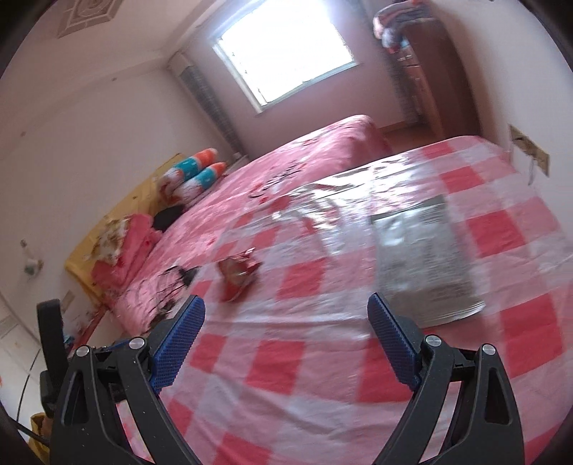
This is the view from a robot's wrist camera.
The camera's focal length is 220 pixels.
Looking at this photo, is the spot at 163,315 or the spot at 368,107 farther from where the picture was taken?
The spot at 368,107
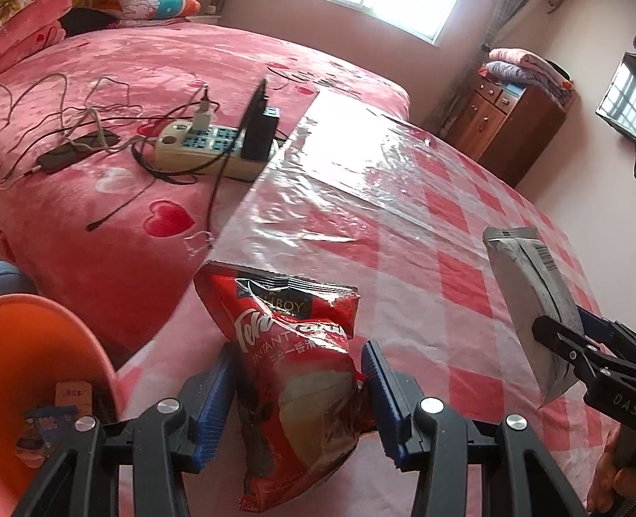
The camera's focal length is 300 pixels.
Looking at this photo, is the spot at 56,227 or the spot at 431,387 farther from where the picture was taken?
The spot at 56,227
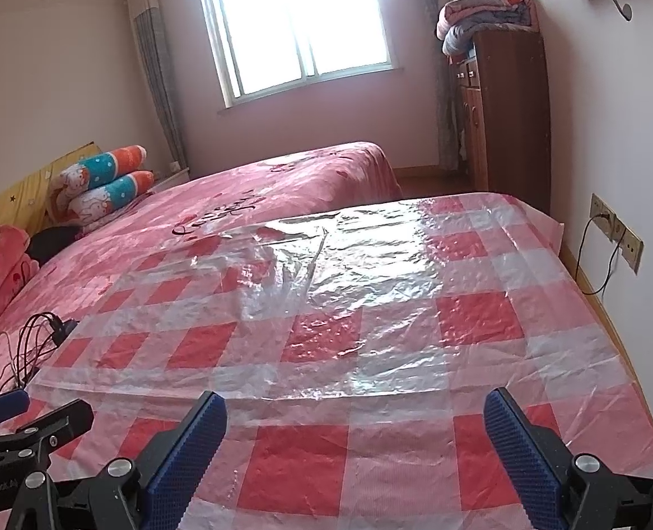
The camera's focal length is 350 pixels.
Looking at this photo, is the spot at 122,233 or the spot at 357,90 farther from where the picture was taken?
The spot at 357,90
